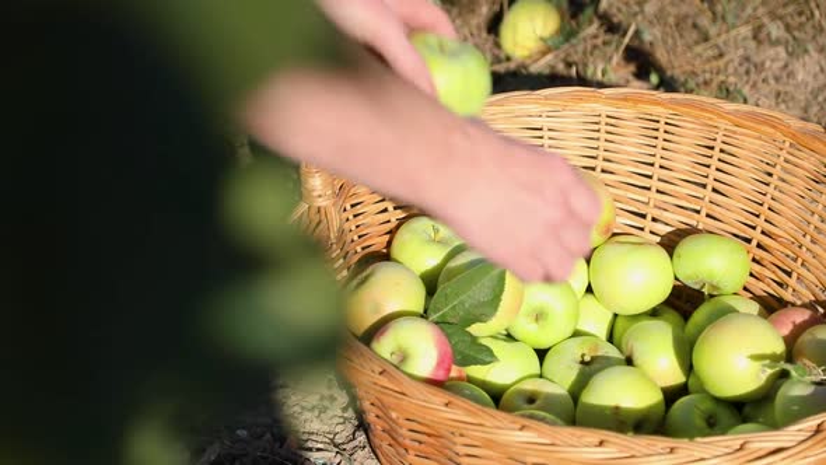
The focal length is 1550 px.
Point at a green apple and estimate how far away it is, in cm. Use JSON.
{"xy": [622, 402], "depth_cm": 124.8}
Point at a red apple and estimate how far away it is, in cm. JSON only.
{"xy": [416, 349], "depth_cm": 125.0}
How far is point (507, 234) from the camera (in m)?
0.88
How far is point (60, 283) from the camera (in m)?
0.64
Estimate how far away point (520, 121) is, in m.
1.49
